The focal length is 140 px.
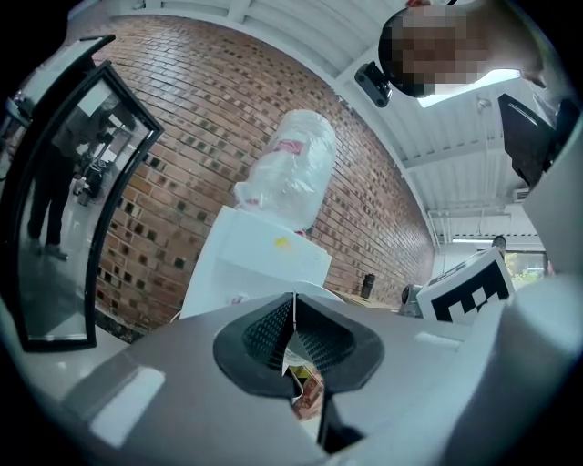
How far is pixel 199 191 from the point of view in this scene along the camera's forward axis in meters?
0.53

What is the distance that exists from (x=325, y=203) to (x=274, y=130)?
0.55 m

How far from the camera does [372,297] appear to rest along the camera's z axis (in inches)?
46.18

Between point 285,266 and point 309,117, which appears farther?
point 309,117

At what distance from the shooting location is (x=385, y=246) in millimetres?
1272

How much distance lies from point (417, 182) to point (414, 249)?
4.079 ft

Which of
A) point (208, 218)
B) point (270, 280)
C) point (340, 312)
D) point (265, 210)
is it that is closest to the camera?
point (340, 312)

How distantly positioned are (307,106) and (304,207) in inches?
37.73

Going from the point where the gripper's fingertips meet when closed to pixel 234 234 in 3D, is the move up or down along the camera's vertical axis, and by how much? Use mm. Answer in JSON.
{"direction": "up", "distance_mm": 47}

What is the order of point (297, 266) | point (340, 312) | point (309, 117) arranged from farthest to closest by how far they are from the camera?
point (309, 117) > point (297, 266) > point (340, 312)

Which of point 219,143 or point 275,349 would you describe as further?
point 219,143

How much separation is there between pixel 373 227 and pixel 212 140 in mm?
1353

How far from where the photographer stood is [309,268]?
312mm

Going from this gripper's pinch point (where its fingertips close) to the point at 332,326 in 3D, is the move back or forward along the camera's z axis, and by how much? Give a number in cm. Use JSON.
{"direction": "back", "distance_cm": 4.2}

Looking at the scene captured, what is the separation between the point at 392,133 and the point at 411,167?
23.98 inches

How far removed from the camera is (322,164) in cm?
40.2

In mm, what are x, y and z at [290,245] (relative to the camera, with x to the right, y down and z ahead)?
(-6, 30, 287)

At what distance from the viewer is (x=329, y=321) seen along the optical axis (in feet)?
0.23

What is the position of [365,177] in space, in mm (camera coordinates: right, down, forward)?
(652, -476, 1104)

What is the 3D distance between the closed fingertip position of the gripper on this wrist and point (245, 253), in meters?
0.16

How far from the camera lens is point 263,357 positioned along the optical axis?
69 millimetres

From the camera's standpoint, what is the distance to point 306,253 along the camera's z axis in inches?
12.12

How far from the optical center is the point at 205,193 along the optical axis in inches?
21.52

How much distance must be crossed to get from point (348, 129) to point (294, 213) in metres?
1.19

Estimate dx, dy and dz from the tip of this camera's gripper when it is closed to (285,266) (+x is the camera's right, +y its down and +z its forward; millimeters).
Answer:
(-23, 21, 173)

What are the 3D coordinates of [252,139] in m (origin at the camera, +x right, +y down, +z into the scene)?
(-0.214, -0.488, 0.641)

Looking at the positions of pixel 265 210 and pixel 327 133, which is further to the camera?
pixel 327 133
